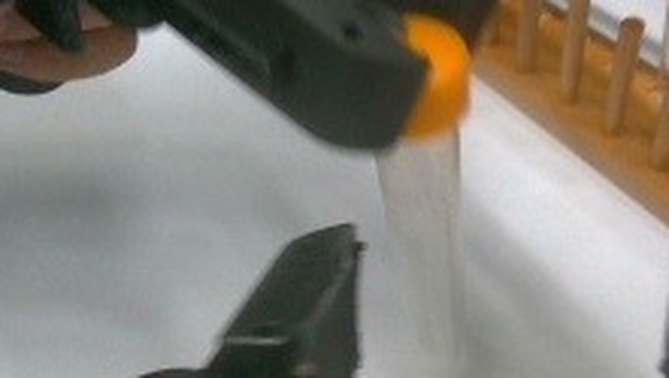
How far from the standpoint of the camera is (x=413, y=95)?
0.098 meters

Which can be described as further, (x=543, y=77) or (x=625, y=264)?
(x=543, y=77)

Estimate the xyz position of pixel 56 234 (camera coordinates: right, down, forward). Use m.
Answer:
(-0.123, 0.021, 0.321)

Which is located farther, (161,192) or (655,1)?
(655,1)

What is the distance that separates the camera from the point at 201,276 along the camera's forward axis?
0.954ft

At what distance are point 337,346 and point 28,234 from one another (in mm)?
275

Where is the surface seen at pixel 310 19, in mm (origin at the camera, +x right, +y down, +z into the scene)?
(-3, -23, 94)

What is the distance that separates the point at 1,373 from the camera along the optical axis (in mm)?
271

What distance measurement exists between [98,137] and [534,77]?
0.745 feet

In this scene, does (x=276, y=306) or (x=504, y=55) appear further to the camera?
(x=504, y=55)

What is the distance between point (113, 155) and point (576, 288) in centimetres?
23.7

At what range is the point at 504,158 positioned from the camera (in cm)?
31.4

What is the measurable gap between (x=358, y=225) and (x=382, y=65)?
0.208 m

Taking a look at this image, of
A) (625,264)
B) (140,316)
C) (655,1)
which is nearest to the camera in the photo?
(625,264)

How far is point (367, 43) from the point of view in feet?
0.311

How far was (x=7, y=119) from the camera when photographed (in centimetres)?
39.0

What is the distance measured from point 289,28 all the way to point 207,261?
0.699 feet

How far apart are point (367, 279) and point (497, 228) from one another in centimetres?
6.2

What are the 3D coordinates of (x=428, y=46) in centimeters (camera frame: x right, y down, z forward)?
(1.6, -2.4, 11.2)

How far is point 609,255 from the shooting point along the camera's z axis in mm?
264

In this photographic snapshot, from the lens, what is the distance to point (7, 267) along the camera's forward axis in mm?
311

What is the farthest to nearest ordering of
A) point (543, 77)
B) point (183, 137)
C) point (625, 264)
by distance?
1. point (183, 137)
2. point (543, 77)
3. point (625, 264)

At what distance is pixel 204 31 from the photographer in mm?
104
